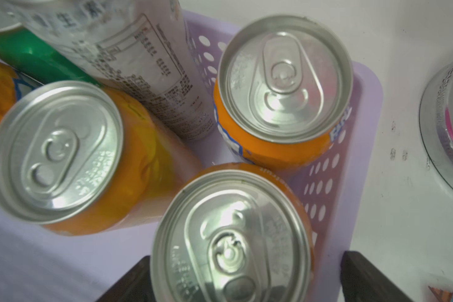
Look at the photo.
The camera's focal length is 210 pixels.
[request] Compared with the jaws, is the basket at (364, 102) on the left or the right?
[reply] I'm going with right.
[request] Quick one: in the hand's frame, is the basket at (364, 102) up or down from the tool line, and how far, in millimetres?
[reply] Go 52 millimetres up.
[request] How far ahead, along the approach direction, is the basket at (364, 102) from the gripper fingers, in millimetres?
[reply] Roughly 60 millimetres ahead of the tips.
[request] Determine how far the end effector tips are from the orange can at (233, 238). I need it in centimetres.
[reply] It's 3.1 centimetres.
